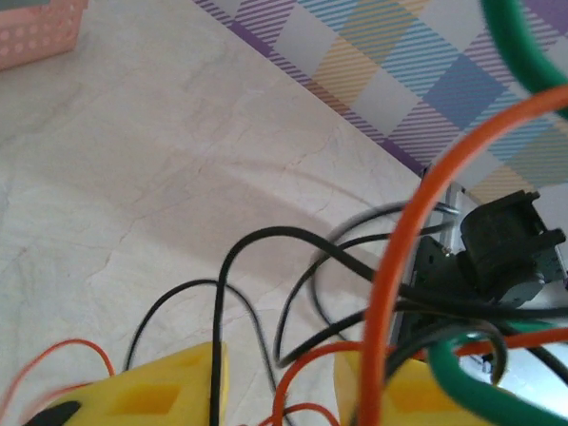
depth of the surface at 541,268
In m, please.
0.323 meters
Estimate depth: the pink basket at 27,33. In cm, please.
32.8 centimeters
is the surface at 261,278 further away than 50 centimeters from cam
No
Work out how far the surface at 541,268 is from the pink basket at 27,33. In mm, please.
498 millimeters
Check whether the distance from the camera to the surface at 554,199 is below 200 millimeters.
No
